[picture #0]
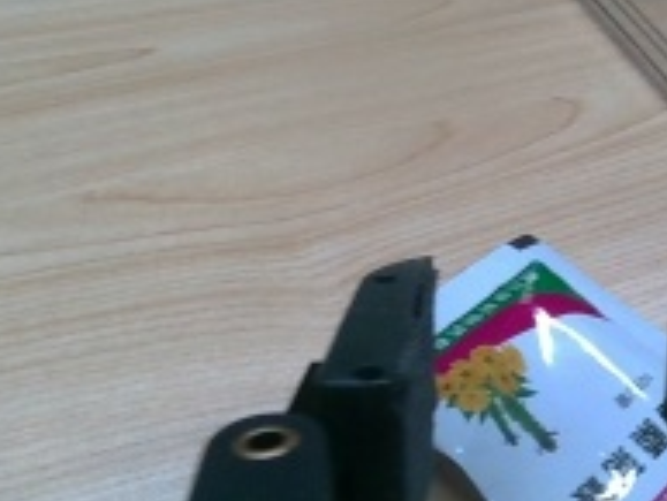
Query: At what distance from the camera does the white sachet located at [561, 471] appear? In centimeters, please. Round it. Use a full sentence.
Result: Looking through the camera, the white sachet located at [561, 471] is about 14 cm away.
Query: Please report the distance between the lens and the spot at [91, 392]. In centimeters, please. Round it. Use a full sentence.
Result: The picture puts the spot at [91, 392] at a depth of 17 cm.
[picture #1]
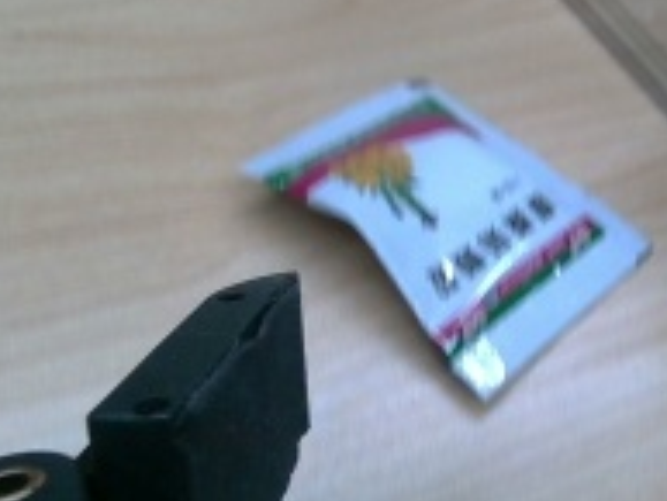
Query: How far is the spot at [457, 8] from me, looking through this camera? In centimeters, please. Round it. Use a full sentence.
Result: In this image, the depth of the spot at [457, 8] is roughly 25 cm.
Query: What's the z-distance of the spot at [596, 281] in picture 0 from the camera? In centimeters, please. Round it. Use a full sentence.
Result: Relative to the camera, the spot at [596, 281] in picture 0 sits at a depth of 18 cm.
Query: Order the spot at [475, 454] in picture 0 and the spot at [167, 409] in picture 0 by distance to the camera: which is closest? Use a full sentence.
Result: Of the spot at [475, 454] in picture 0 and the spot at [167, 409] in picture 0, nearest the camera position is the spot at [475, 454] in picture 0.
